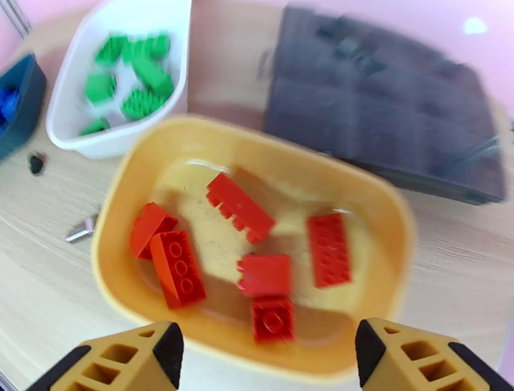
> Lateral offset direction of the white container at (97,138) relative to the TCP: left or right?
left
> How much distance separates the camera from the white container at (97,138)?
19.7 cm
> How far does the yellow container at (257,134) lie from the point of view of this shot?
20.3 cm
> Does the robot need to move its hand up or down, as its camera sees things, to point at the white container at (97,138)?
up
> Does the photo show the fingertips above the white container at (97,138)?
no
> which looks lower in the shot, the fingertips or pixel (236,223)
the fingertips
